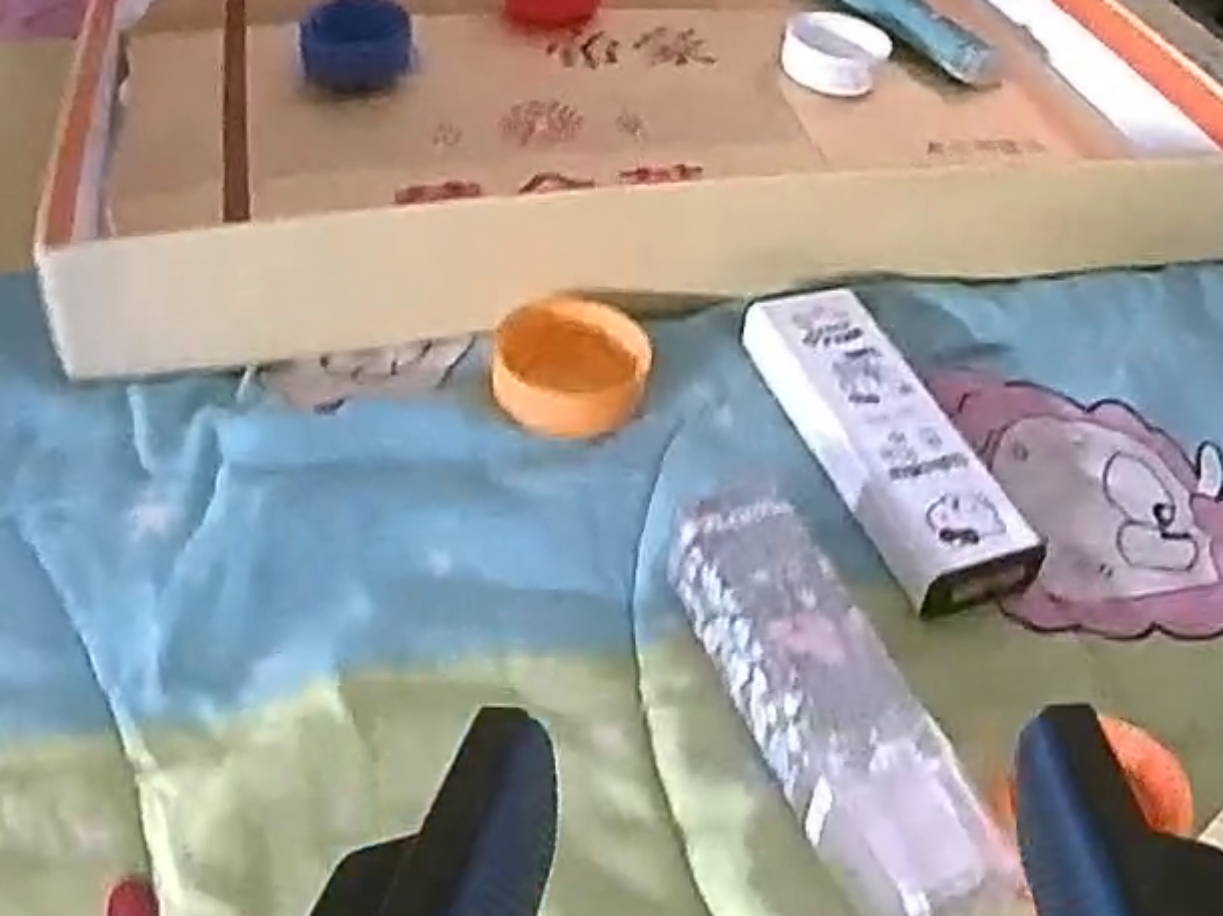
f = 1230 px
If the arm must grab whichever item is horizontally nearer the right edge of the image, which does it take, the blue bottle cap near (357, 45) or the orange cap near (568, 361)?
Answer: The orange cap
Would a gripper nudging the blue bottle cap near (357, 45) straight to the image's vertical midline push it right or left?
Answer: Right
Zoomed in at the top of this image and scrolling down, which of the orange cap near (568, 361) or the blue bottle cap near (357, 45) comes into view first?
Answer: The blue bottle cap
